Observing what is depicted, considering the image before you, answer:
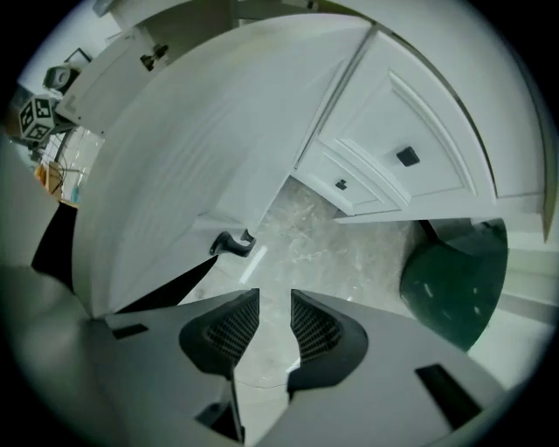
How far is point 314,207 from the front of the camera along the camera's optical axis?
0.709 meters

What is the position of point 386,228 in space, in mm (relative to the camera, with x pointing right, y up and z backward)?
(726, -22, -732)

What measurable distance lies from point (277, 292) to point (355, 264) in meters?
0.503

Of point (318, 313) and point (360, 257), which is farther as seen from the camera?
point (360, 257)

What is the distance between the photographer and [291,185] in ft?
2.293

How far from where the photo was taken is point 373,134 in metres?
0.170

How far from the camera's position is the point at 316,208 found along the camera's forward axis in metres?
0.709

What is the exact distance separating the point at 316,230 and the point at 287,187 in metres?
0.284

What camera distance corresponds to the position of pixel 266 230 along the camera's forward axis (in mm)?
699

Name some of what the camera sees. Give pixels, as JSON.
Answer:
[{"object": "dark green bin", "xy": [454, 278]}]

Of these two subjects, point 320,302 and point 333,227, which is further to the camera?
point 333,227

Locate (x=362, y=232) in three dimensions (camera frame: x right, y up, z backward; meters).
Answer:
(0.515, -0.047, -0.722)

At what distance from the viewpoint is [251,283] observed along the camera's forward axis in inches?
27.66

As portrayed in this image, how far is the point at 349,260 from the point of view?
727 millimetres

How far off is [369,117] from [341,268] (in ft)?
2.505

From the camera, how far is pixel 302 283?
2.376 feet

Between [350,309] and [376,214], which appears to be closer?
[350,309]

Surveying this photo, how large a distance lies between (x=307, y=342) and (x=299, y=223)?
0.645 metres
